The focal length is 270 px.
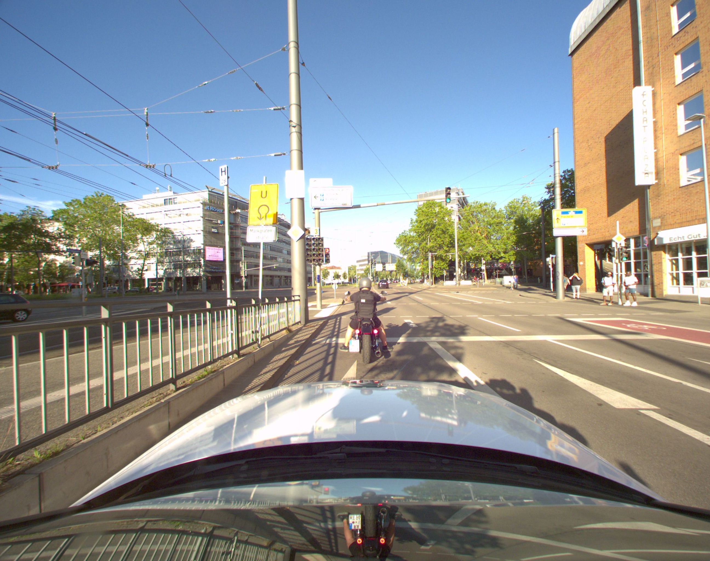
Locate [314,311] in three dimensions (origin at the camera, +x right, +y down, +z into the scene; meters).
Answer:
(-2.18, 1.57, 12.81)

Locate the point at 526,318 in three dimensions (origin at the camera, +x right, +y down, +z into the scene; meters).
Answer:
(6.33, 1.48, 10.11)

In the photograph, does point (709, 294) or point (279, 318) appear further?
point (709, 294)

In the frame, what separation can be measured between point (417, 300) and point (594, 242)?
14952 mm

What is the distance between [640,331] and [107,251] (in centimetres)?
7421

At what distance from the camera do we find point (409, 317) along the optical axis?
11.0m

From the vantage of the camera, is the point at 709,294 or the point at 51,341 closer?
the point at 51,341

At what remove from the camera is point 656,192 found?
15.7 m

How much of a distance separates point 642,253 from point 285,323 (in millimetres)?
22242

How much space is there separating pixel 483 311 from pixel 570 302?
7731mm

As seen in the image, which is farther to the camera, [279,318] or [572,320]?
[572,320]

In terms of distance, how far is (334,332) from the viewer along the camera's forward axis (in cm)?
784

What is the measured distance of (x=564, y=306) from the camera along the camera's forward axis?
14022 mm

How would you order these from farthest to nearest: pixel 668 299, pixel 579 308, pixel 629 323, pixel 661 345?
pixel 668 299, pixel 579 308, pixel 629 323, pixel 661 345

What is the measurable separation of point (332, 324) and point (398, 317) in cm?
304

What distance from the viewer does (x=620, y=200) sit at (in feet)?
59.0

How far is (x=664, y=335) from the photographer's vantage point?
6.82 metres

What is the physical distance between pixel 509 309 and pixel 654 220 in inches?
565

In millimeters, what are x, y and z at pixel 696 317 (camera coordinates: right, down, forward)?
(12265, 1399, 9667)

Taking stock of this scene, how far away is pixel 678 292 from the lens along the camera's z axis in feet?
49.0

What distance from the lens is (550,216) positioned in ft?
59.3

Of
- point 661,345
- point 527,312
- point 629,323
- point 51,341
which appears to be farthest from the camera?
point 527,312

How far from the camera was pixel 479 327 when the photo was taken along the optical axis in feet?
27.2
